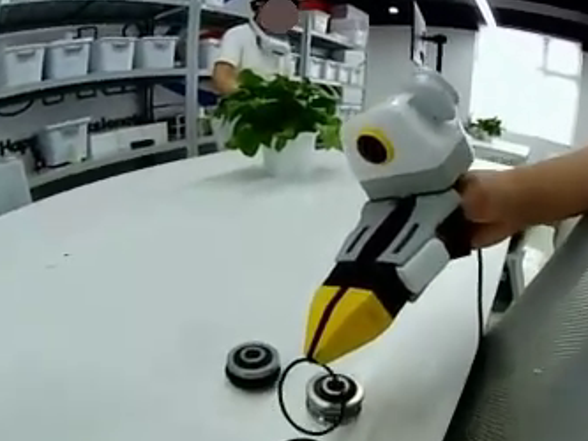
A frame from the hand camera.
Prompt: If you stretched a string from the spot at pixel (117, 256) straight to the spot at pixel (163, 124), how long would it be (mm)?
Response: 2276 mm

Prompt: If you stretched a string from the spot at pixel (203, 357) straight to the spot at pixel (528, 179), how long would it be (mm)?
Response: 313 mm

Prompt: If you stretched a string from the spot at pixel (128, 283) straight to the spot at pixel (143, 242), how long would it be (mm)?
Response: 149 mm

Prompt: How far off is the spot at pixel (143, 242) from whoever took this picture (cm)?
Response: 58.5 cm

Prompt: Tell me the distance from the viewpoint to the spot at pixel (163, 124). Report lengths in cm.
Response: 256.4 cm

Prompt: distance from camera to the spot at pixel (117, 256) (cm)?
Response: 53.4 cm

